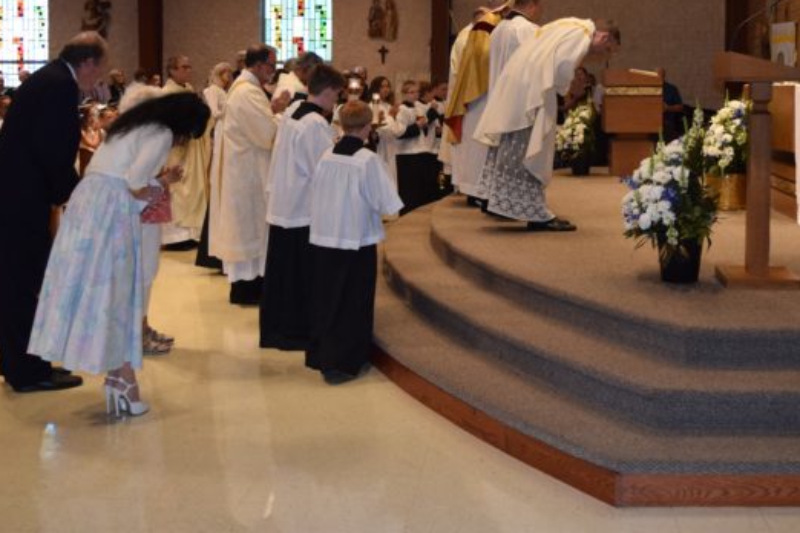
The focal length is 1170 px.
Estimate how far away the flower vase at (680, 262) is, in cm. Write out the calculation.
Edges: (685, 240), (685, 285)
Real span ≈ 20.7 cm
Apparent span = 285 - 240 = 45 px
Distance from the camera = focal length * real span / apparent span = 1170 * 20.7 / 45 = 538.2 cm
